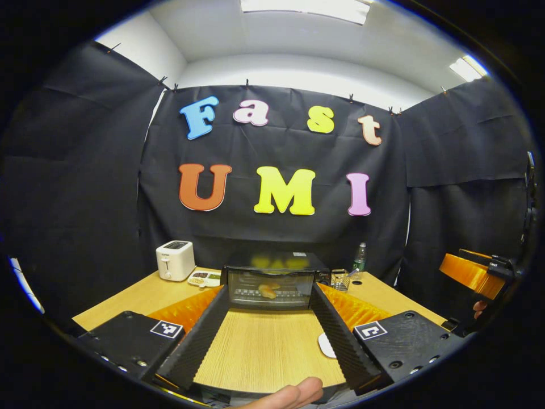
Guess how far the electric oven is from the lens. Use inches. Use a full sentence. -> The distance from the camera to the electric oven is 18.8 inches.
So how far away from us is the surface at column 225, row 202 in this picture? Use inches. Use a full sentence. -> The depth of the surface at column 225, row 202 is 38.2 inches.
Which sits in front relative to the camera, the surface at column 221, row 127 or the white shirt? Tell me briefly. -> This photo doesn't show any white shirt.
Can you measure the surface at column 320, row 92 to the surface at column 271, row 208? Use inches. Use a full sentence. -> The surface at column 271, row 208 lies at a distance from the surface at column 320, row 92 of about 40.8 inches.
